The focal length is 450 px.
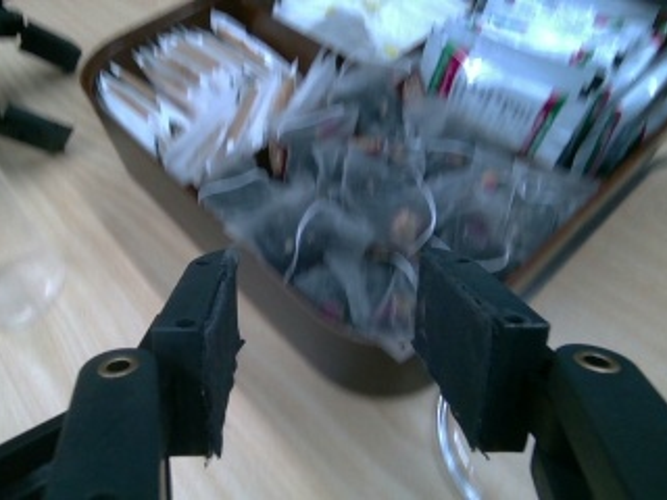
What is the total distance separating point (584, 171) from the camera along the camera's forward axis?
22.0 cm

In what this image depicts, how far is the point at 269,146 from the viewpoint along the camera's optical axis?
20.8 centimetres

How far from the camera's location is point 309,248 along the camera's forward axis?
6.71 inches

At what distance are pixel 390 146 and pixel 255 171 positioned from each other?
6.2 cm

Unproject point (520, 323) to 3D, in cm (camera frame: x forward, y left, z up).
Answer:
(7.4, -2.9, -1.2)

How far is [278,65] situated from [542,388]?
24.1 cm

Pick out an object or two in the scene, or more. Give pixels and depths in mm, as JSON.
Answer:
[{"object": "tea bags", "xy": [347, 240], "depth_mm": 170}]

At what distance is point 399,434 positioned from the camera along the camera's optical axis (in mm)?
194

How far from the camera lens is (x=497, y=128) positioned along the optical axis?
22.3cm

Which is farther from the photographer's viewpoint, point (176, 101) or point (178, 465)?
point (176, 101)

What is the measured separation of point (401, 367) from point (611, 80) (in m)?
0.19

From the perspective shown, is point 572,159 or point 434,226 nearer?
point 434,226

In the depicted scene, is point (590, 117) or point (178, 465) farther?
point (590, 117)

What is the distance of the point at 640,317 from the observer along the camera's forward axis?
22.4 centimetres

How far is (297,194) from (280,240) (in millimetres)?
22

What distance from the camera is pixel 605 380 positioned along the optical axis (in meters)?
0.07

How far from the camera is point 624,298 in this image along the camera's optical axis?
0.754 feet

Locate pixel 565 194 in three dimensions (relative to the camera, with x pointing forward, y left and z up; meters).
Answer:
(0.197, -0.095, 0.023)
